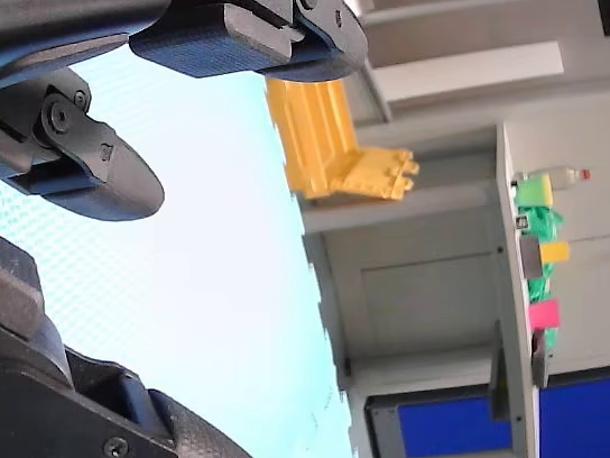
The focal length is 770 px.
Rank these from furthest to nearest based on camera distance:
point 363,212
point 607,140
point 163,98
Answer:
1. point 607,140
2. point 363,212
3. point 163,98

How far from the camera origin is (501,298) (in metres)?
1.705

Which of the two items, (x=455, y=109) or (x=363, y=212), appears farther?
(x=455, y=109)

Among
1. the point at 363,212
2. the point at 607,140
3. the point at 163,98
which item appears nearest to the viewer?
the point at 163,98

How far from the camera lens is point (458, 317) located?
8.542 feet

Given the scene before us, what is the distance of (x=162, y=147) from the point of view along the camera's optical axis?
39.4 cm

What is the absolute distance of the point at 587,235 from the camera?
7.825 feet

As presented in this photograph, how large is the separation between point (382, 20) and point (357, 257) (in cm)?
82.4

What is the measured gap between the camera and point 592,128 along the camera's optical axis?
2.287m

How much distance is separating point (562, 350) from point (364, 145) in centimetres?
101.3

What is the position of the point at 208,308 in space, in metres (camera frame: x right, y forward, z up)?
(-0.053, 0.415, -0.043)

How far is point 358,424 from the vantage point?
2797 millimetres

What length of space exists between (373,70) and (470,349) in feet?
3.399

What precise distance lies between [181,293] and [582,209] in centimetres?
221.5

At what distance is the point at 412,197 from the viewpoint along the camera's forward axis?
1.690 m

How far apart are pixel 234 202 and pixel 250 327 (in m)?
0.077

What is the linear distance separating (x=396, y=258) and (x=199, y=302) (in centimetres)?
221.6

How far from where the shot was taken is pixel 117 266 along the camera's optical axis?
1.096 ft

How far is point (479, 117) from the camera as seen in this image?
239.7cm

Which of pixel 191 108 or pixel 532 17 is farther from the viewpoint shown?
pixel 532 17

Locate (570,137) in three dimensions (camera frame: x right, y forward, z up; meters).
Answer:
(0.873, 2.317, 0.304)

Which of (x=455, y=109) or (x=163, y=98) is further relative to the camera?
(x=455, y=109)

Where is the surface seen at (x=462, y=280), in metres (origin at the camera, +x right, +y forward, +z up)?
(0.539, 2.557, -0.170)
